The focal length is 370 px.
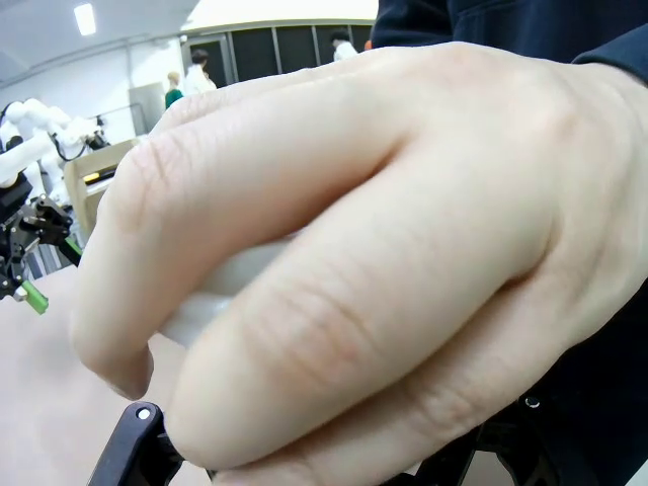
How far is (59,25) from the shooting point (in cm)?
323.0

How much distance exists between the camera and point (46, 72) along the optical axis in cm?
421.9

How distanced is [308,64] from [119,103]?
3680mm

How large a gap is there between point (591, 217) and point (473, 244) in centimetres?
3.4

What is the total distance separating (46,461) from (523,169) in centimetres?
40.0

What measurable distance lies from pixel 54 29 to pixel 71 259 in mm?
5224

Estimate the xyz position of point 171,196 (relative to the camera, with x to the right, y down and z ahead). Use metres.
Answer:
(-0.027, -0.010, 0.062)

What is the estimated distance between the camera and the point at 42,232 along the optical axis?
0.353m

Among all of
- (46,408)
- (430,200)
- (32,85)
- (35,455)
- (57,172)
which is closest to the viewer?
(430,200)

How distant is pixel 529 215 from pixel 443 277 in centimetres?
2.2

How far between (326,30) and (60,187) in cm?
633.6

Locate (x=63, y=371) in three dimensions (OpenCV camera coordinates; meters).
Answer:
(-0.318, 0.146, 0.355)

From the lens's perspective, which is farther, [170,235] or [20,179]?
[20,179]

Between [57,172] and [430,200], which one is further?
[57,172]

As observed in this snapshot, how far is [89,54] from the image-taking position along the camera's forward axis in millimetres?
4555

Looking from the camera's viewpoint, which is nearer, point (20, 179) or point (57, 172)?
point (20, 179)

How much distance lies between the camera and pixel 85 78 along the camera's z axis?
465.9cm

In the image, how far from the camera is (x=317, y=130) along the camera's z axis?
0.213ft

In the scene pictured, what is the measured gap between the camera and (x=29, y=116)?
1.453 m

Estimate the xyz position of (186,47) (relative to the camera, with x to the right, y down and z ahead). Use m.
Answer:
(-2.382, -3.556, 5.445)

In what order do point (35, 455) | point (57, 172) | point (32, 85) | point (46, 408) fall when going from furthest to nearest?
point (32, 85) → point (57, 172) → point (46, 408) → point (35, 455)

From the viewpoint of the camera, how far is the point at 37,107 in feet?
4.879

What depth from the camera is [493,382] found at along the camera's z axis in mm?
64
